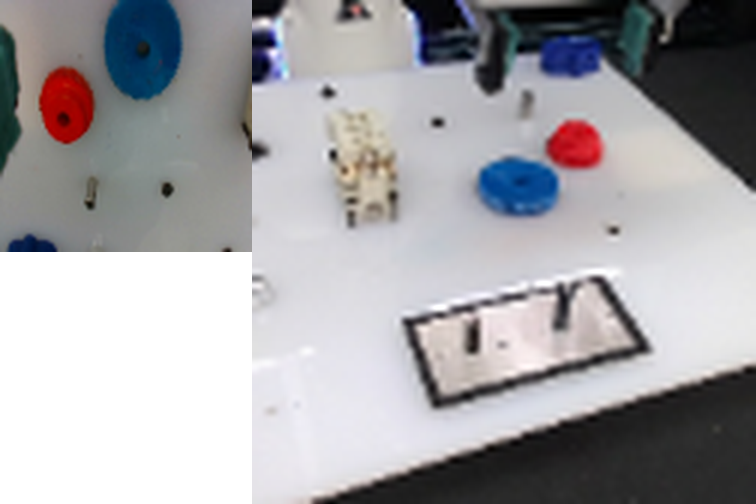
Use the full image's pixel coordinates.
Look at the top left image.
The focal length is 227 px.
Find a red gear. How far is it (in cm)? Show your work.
Position in the image: (67, 103)
Edge pixels: (40, 105), (91, 105)
Size in the image = 91 - 40 = 51 px
True size ~ 6.6 cm
Distance = focal length * true size / size in the image = 227 * 6.6 / 51 = 29.4 cm
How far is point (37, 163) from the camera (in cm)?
34.3
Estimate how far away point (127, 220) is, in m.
0.375
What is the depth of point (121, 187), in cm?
35.1
